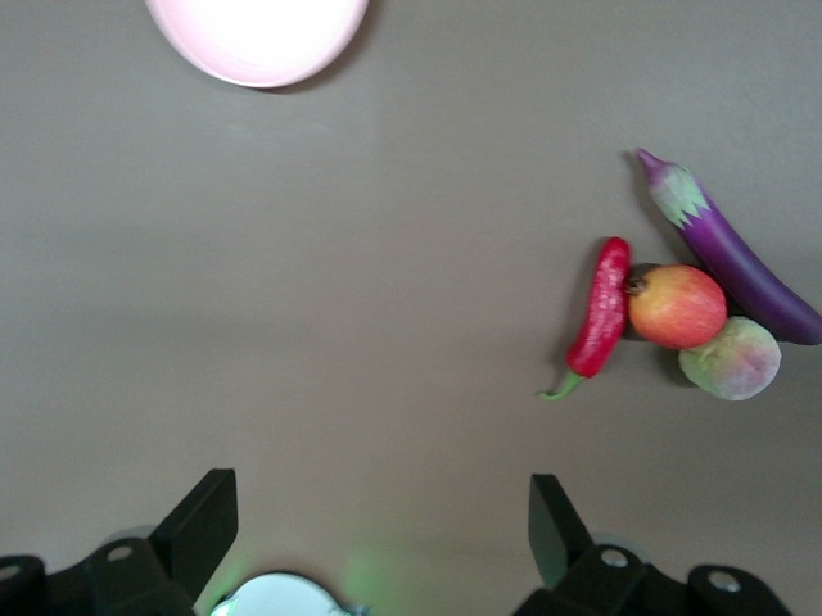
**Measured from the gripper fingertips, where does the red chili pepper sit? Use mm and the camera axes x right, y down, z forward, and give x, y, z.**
187, -56, 294

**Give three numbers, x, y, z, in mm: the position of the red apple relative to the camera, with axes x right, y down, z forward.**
223, -5, 420

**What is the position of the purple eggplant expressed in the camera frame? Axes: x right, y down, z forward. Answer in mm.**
310, -17, 442

